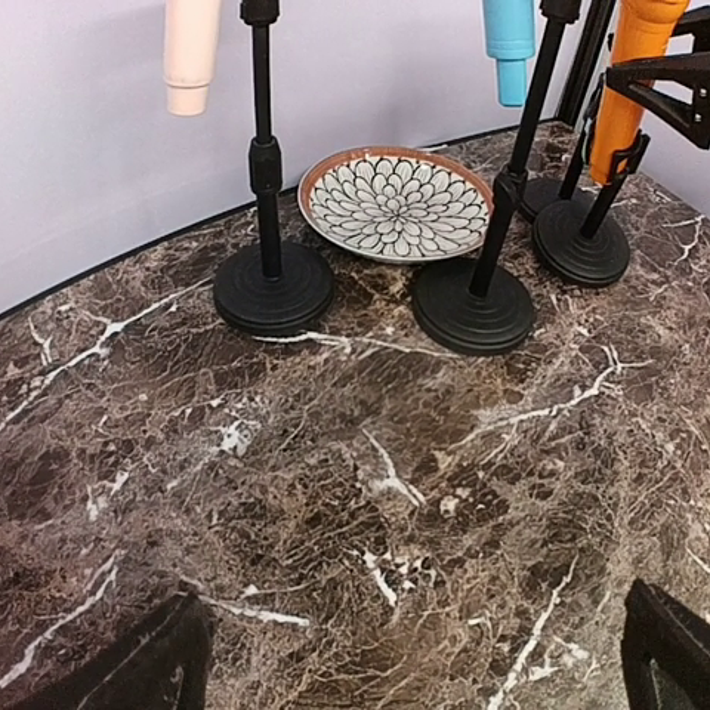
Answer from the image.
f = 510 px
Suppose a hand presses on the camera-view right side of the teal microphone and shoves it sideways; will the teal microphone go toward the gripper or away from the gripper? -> Toward the gripper
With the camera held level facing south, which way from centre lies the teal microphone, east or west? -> West
